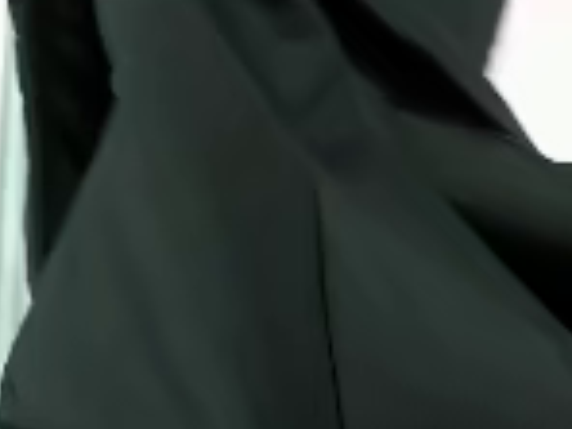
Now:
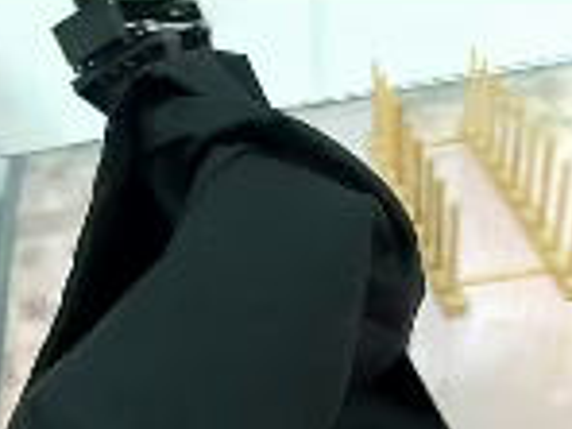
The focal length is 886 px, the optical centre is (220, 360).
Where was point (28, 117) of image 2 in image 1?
out of view
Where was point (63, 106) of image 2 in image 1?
out of view
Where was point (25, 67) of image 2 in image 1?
out of view
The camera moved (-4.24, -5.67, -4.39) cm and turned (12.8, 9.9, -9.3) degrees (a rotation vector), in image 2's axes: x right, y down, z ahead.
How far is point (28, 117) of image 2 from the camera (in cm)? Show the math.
Same point in image 1: out of view, so can't triangulate
Depth ~ 110.9 cm
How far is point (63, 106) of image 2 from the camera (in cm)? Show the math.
Same point in image 1: out of view, so can't triangulate
Depth ~ 109.7 cm
